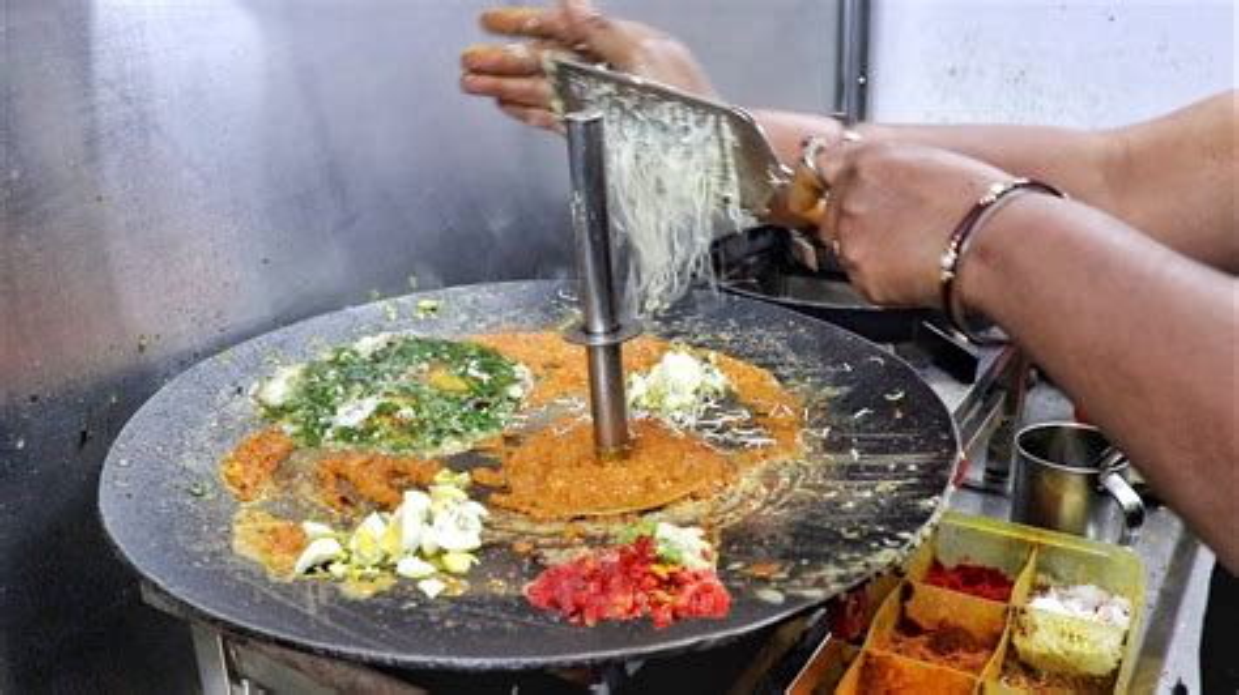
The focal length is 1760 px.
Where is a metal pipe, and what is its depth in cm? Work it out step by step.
Position in the image: (597, 283)
Edges: (581, 113), (612, 455)
Span in the image = sqrt((612 - 581)^2 + (455 - 113)^2) = 343 px
True span ≈ 20.9 cm
Distance = focal length * true span / span in the image = 1760 * 20.9 / 343 = 107.2 cm
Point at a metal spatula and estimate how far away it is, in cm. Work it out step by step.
Position in the image: (657, 97)
Edges: (550, 58), (790, 178)
Span in the image = sqrt((790 - 550)^2 + (178 - 58)^2) = 268 px
True span ≈ 16.3 cm
Distance = focal length * true span / span in the image = 1760 * 16.3 / 268 = 107.0 cm
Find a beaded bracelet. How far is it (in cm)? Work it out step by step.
Position in the image: (965, 239)
Edges: (944, 312), (1012, 178)
Span in the image = sqrt((1012 - 944)^2 + (312 - 178)^2) = 150 px
True span ≈ 7.6 cm
Distance = focal length * true span / span in the image = 1760 * 7.6 / 150 = 89.2 cm
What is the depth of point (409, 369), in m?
1.246
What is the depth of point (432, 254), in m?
1.521
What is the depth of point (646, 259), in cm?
120.6
